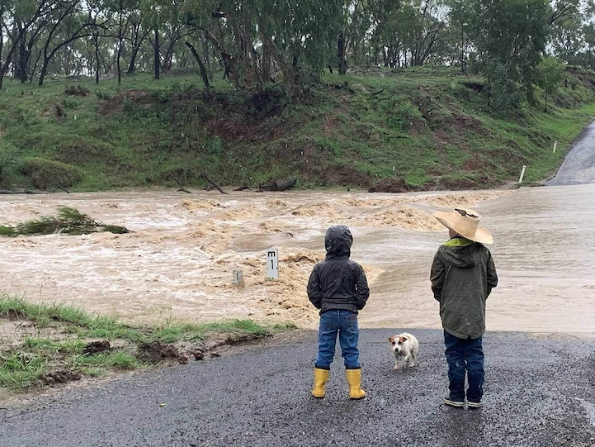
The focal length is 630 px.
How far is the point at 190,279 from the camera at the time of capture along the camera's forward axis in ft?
40.0

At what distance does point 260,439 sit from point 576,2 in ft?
213

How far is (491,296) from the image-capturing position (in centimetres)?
1064

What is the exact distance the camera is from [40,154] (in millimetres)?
35635

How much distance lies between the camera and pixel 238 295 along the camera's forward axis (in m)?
11.1

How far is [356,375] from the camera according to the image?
5.62 m

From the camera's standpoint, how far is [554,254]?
49.8 feet

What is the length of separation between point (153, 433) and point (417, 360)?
3.21 metres

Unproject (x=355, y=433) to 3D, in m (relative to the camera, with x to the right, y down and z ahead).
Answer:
(0.44, 1.60, 4.83)

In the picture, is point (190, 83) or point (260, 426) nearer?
point (260, 426)

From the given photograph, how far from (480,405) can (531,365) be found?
158 cm

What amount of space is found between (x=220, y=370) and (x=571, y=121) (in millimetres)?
56381

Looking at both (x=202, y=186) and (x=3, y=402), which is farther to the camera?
(x=202, y=186)

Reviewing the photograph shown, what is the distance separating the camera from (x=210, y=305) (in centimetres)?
1048

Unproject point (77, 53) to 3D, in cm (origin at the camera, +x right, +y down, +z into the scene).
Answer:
(-2675, -2072, 7754)

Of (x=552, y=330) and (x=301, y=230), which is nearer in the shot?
(x=552, y=330)

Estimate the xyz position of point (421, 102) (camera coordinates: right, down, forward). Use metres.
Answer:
(8.71, -8.53, 44.65)

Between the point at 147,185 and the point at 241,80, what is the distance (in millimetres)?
10596

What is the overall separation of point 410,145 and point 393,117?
11.8 ft

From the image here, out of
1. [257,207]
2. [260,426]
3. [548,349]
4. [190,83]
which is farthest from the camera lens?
[190,83]

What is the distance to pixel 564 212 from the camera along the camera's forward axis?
75.9 feet

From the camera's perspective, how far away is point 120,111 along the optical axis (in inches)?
1616

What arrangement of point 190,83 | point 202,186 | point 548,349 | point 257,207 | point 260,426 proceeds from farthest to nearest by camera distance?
point 190,83 → point 202,186 → point 257,207 → point 548,349 → point 260,426
